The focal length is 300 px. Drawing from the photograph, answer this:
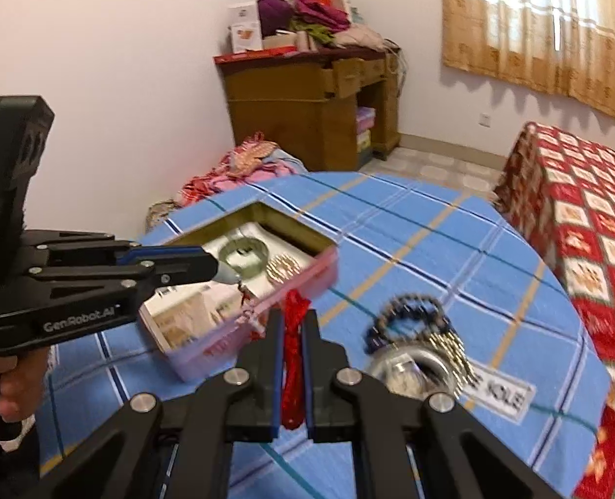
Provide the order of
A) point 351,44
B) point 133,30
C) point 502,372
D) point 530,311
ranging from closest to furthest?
1. point 502,372
2. point 530,311
3. point 133,30
4. point 351,44

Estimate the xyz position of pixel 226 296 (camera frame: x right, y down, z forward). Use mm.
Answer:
(-88, 51, 316)

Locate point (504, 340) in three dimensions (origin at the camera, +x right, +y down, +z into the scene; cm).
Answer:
(18.5, 8.5, 22.8)

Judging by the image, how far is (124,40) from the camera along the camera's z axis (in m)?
0.815

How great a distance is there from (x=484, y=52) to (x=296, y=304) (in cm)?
216.2

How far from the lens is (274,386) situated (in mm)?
77

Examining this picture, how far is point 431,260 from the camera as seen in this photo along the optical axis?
329 millimetres

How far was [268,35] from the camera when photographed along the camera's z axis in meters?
1.205

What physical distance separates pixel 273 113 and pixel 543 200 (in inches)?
45.84

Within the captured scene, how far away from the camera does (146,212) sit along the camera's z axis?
1233mm

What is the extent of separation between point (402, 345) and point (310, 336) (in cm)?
15.7

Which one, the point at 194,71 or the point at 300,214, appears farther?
the point at 194,71

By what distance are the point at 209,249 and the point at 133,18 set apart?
118.3 centimetres

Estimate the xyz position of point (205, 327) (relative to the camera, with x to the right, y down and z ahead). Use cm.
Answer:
(-10.1, 7.9, 28.2)

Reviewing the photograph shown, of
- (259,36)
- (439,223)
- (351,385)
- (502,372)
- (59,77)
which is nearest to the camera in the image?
(351,385)

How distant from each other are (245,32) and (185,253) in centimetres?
140.9

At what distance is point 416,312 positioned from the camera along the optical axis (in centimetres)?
27.3

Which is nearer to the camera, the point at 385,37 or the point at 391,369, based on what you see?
the point at 391,369

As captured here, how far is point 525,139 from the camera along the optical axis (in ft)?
3.034

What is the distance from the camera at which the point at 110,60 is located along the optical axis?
81.0 centimetres

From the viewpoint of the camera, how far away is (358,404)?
0.067m

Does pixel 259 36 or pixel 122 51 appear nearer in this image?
pixel 122 51

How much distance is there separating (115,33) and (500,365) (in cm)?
142.9
